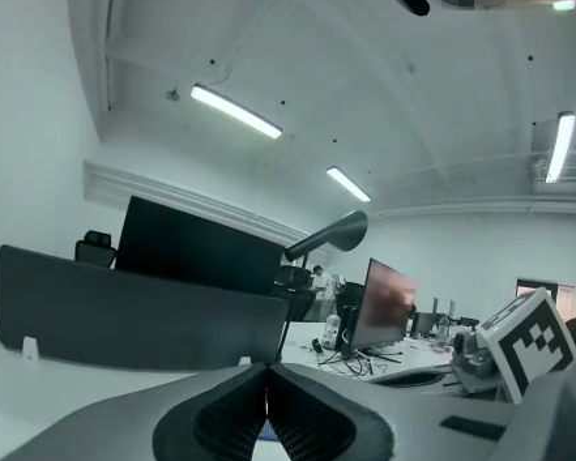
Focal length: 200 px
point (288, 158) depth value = 3.77 m
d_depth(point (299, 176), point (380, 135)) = 1.37 m
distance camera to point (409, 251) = 3.65 m
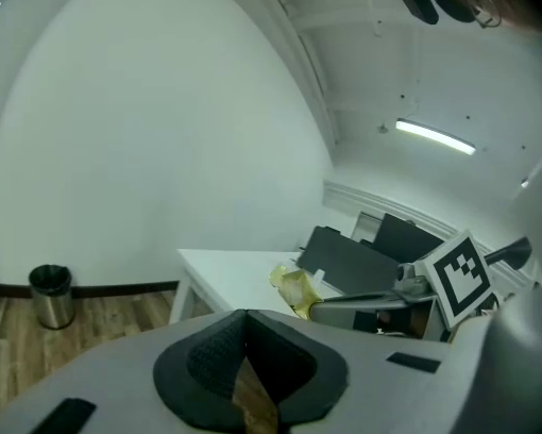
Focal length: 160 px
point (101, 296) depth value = 0.65 m
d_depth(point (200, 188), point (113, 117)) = 0.62 m
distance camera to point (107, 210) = 0.64 m
